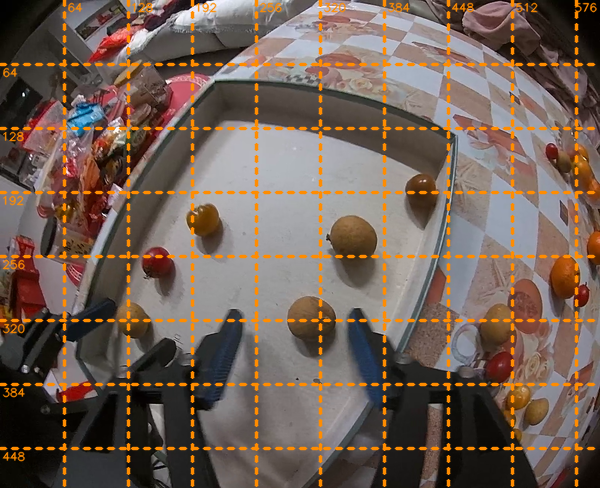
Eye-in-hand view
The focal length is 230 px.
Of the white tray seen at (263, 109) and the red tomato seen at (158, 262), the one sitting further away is the white tray.
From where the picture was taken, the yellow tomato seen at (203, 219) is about 13.8cm away.
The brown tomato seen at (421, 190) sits 12.2cm from the camera.
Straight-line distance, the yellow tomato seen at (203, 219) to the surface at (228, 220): 2.2cm.
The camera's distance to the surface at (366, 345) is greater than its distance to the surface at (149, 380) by 2.2cm.
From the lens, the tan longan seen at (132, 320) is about 13.0cm away.
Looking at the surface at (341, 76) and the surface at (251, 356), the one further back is the surface at (341, 76).
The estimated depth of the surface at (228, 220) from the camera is 15.6cm.
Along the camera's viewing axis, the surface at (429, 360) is 11.8cm out.
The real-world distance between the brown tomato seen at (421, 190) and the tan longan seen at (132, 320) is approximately 21.1cm.
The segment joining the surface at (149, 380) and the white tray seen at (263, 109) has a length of 21.0cm.
